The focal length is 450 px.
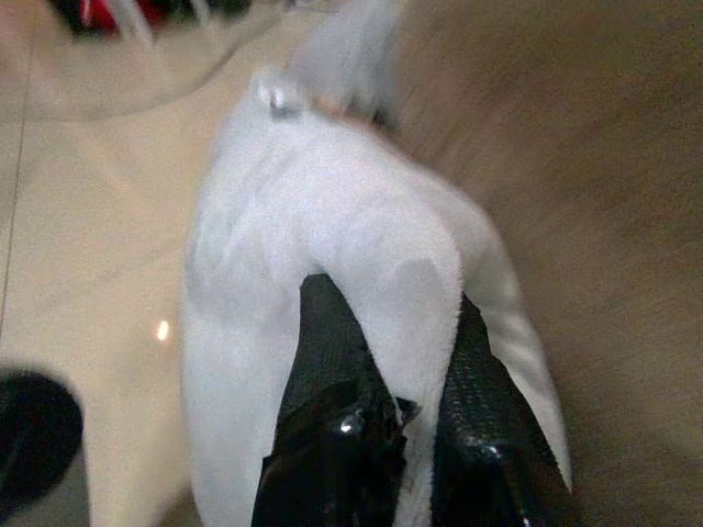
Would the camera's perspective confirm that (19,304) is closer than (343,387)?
No

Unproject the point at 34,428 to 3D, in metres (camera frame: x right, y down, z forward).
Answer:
(-0.225, 0.118, 0.312)

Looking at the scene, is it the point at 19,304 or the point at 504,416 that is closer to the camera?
the point at 504,416

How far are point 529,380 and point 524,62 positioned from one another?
0.446 ft

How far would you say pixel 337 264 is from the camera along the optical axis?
0.082 m

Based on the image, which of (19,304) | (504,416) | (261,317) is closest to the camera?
(504,416)

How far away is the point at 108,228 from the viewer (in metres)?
0.870

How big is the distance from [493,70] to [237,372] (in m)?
0.164

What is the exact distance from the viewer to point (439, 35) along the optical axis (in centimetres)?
23.6

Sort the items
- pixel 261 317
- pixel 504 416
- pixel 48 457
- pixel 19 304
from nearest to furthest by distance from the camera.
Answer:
pixel 504 416, pixel 261 317, pixel 48 457, pixel 19 304

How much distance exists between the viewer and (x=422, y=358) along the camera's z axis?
0.061m

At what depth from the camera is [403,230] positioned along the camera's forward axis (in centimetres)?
7.4

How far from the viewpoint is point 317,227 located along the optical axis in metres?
0.097

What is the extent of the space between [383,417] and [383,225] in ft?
0.110

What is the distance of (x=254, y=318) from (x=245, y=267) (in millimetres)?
16

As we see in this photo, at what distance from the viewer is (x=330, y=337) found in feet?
0.220

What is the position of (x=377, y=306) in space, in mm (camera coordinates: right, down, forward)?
(3, 7, 67)

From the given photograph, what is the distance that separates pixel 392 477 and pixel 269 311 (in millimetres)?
64

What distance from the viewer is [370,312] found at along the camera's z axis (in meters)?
0.068

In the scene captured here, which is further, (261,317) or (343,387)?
(261,317)

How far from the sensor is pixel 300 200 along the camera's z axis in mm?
114

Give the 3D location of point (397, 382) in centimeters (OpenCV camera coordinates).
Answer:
(0.6, 1.7, 6.1)
